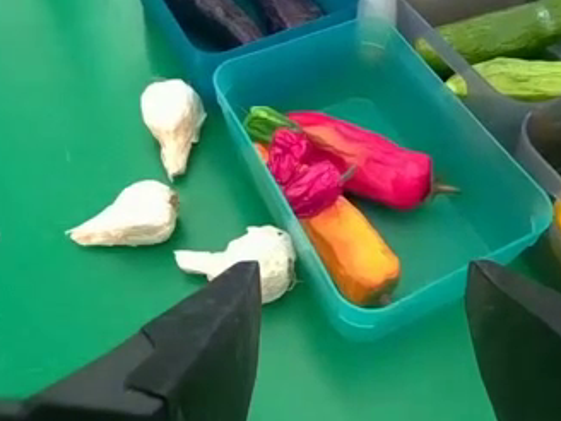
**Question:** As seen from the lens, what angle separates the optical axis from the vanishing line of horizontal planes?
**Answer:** 56 degrees

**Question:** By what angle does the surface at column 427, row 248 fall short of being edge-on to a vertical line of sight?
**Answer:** 89 degrees

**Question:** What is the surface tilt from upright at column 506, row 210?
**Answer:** 5 degrees

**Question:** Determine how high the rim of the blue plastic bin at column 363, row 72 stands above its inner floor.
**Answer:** 6.1 centimeters

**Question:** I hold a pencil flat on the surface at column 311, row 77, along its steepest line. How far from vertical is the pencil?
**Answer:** 6 degrees

